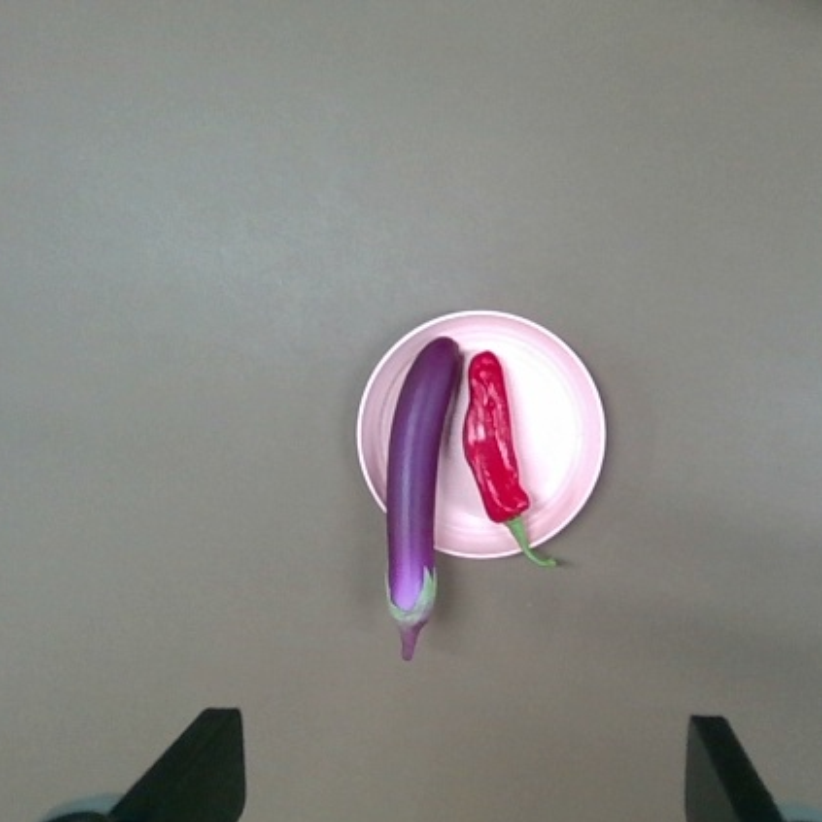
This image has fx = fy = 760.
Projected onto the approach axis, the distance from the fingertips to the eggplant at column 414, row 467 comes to 413 mm.
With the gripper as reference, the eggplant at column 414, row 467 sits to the left.
